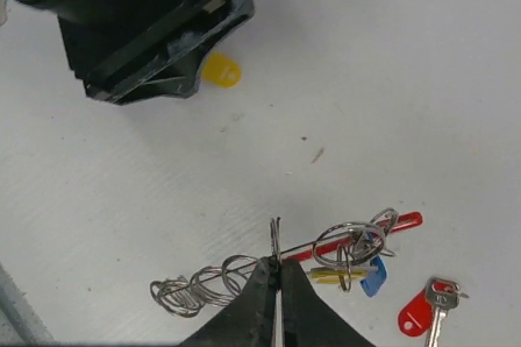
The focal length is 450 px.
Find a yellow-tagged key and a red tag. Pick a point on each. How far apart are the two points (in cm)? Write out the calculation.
Yellow-tagged key: pixel (221, 70), depth ≈ 34.5 cm
Red tag: pixel (415, 317), depth ≈ 32.4 cm
Gap across the image ≈ 23.2 cm
Depth gap = 34.5 − 32.4 = 2.1 cm
Distance = √(gap across the image² + depth gap²) = √(23.2² + 2.1²) = 23.3 cm
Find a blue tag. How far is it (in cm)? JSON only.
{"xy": [373, 280], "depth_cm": 32.7}
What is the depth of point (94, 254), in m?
0.327
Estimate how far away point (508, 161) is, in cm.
34.1
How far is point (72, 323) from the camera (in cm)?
32.1
